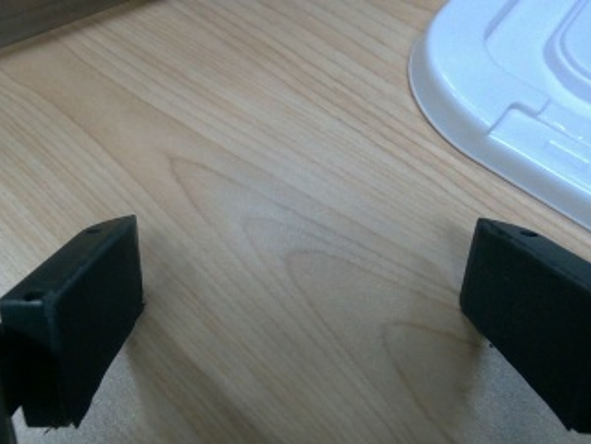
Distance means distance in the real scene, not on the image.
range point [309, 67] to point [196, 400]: 11.0 cm
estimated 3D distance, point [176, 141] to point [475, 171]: 9.1 cm
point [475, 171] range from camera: 12.4 cm
